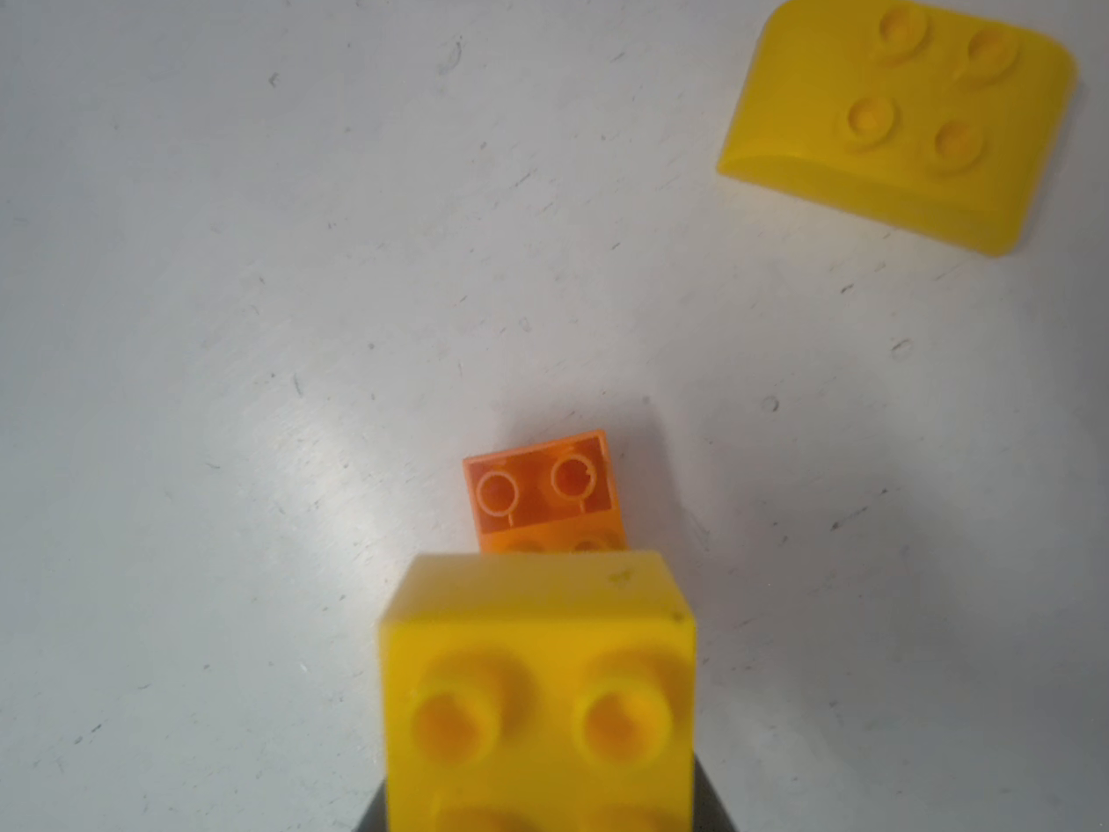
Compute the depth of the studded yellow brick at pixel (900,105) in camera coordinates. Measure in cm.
11 cm
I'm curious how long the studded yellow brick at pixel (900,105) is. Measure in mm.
58 mm
